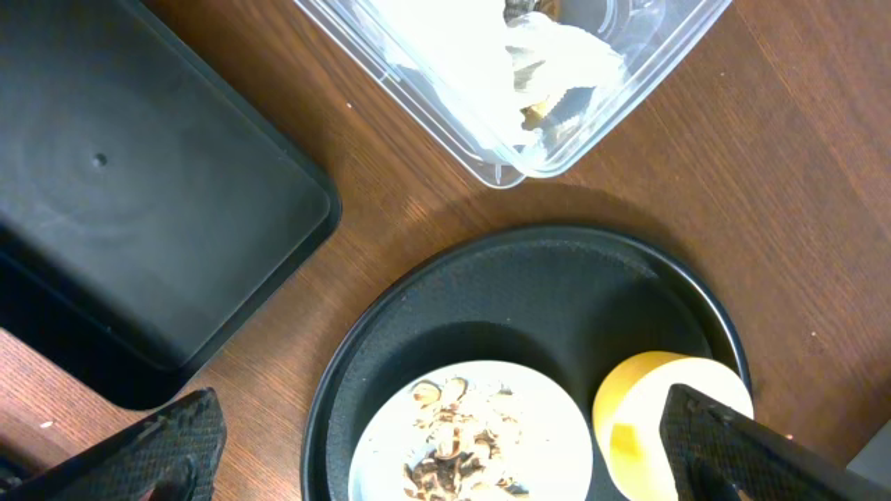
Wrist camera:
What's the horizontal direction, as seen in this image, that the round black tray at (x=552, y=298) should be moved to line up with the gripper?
Left

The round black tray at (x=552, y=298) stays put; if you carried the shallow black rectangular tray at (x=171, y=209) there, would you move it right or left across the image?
Right

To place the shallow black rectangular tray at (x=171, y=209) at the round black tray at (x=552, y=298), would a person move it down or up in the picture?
Down

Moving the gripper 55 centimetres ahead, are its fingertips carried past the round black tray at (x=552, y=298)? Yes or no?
Yes

